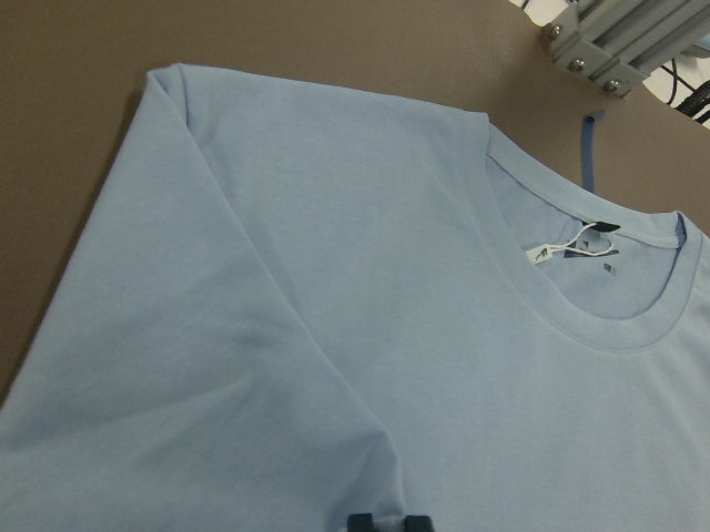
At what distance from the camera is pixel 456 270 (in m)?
0.246

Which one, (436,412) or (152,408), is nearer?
(152,408)

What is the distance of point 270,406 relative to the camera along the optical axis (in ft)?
0.610

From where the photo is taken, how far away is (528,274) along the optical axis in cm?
26.6

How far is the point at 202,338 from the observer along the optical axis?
183mm

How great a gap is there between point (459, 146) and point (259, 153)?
0.112 metres

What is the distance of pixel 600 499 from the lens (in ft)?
0.787

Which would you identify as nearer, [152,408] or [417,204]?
[152,408]

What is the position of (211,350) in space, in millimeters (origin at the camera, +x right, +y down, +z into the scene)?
(-51, 29, 183)

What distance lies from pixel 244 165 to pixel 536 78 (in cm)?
20.8

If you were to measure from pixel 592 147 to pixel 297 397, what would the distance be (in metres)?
0.252

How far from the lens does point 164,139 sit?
0.202 metres

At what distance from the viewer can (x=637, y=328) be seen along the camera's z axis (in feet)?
0.956

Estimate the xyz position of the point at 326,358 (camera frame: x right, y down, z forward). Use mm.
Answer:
(-11, 35, 202)

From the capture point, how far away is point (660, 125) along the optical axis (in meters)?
0.376

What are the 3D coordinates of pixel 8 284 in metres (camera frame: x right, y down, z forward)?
(-0.110, 0.005, 0.163)

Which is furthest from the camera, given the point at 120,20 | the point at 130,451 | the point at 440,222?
the point at 440,222

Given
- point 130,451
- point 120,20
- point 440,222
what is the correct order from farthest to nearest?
point 440,222
point 120,20
point 130,451

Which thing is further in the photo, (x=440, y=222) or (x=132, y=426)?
(x=440, y=222)

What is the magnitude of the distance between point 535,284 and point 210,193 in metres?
0.167

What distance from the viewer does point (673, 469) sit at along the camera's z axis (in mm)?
268

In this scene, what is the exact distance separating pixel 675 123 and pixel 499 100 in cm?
17.8

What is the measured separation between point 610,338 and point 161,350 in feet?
0.750
